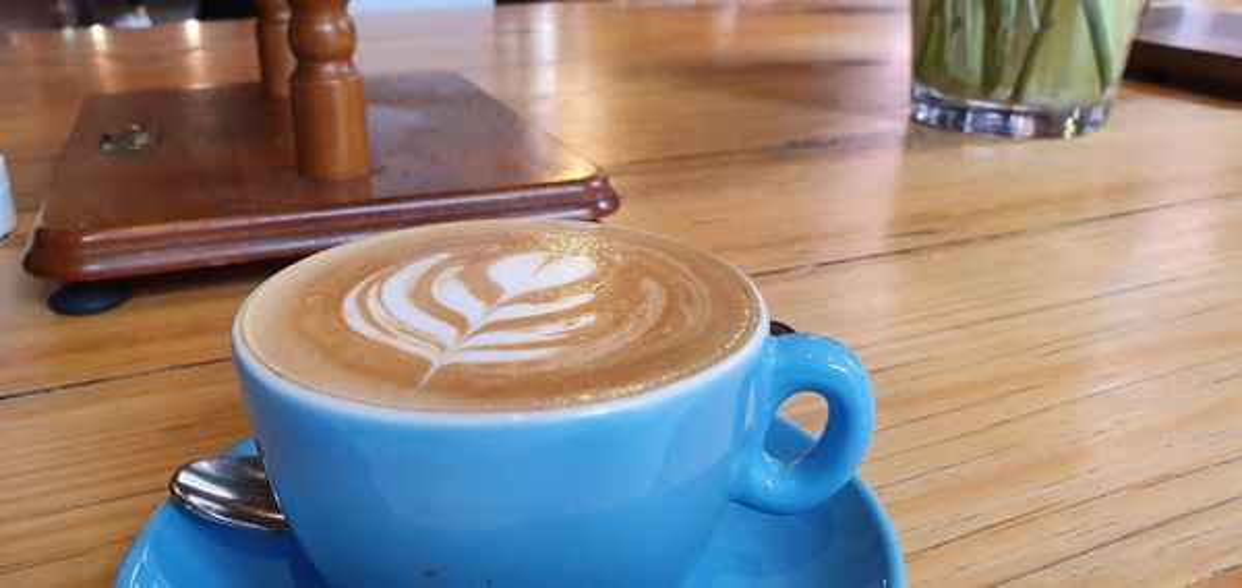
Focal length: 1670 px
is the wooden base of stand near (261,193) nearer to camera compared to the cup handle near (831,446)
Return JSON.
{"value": false}
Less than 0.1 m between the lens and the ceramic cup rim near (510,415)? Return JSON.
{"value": false}
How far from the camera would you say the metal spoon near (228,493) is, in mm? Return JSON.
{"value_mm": 336}
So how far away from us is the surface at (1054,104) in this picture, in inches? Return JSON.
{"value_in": 25.7}
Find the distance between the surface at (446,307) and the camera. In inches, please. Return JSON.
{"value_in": 12.8}
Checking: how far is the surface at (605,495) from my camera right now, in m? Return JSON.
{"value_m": 0.299}
